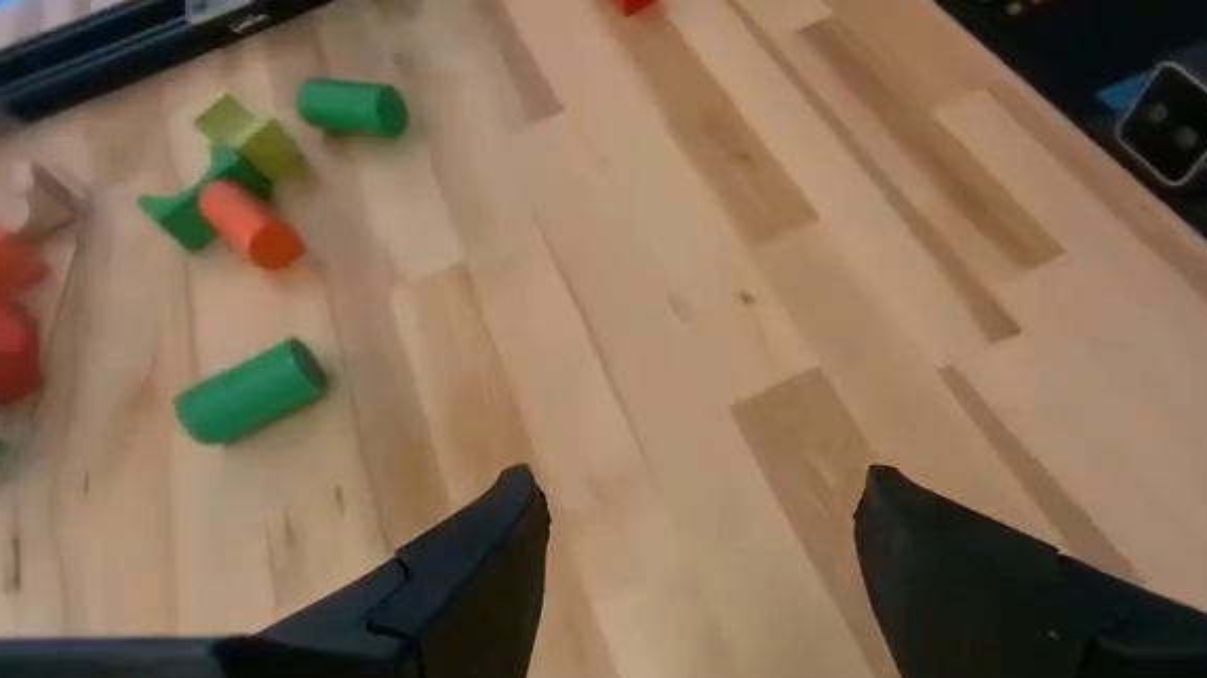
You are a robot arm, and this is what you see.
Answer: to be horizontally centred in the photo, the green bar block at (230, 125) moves right.
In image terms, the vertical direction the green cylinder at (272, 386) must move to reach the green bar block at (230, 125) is up.
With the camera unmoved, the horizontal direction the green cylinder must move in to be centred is right.
